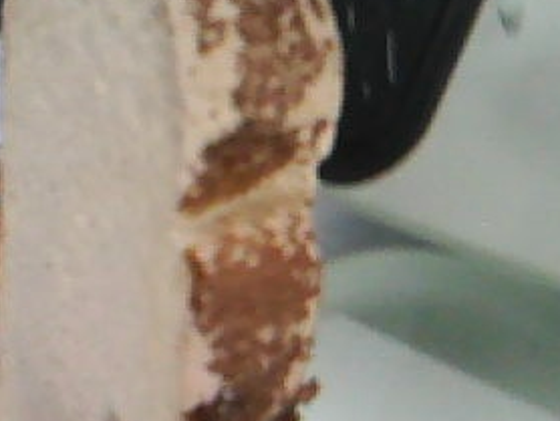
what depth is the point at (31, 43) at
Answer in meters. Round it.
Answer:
I'd say 0.13 metres.
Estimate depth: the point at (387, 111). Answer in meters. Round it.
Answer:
Roughly 0.32 metres.
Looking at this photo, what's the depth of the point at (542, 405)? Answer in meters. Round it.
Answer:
It's roughly 0.32 metres from the lens.
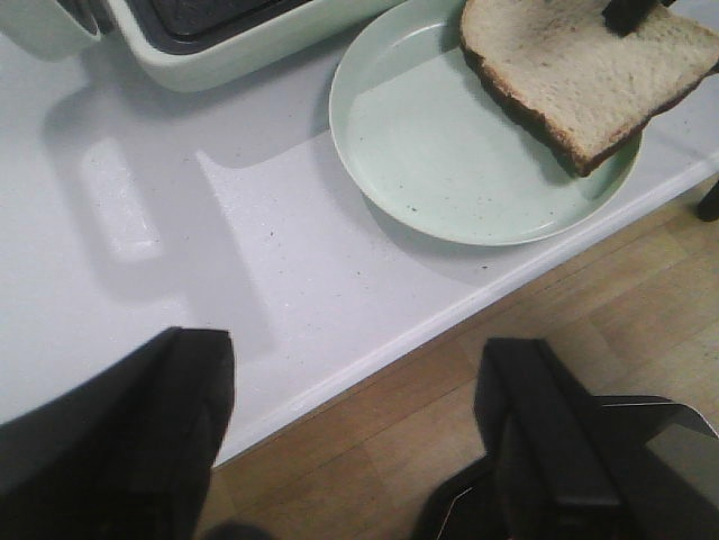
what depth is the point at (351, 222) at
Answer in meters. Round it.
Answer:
I'd say 0.33 metres.
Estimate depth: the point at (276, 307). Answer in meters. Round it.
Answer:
Roughly 0.31 metres.
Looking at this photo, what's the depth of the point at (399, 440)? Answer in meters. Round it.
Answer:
It's roughly 1.00 metres from the lens.
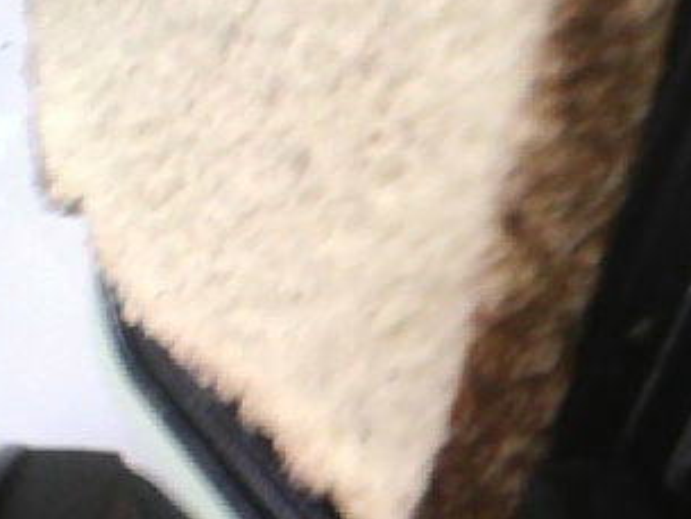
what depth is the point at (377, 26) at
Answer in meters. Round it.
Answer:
I'd say 0.14 metres.
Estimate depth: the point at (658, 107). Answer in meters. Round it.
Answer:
Roughly 0.12 metres.
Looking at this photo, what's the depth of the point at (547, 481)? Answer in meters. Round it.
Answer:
It's roughly 0.11 metres from the lens.
